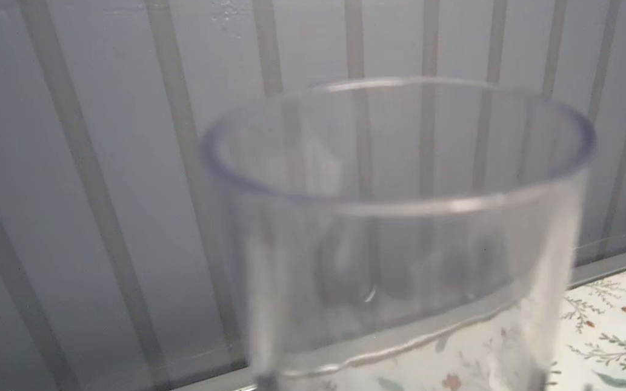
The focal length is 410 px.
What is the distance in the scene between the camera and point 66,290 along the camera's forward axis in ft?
1.029

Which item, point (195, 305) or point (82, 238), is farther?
point (195, 305)

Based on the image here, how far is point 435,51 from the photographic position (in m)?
0.286

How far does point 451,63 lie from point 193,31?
174 millimetres

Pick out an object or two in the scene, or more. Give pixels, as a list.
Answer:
- wine glass (397, 268)

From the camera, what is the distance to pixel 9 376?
1.094ft

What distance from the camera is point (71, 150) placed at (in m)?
0.277

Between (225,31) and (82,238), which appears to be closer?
(225,31)

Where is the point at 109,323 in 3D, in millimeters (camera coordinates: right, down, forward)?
(-138, 85, 330)

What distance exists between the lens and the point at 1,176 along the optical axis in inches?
10.93

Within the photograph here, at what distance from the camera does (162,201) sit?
11.78 inches

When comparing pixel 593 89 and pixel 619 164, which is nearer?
pixel 593 89

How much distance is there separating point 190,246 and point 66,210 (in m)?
0.073

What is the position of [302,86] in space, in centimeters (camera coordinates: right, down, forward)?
(-0.4, -6.9, 28.2)

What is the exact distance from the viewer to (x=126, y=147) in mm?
282

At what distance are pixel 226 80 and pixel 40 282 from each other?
17.2cm

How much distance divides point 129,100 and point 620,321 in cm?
40.7

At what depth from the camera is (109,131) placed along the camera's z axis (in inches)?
10.87
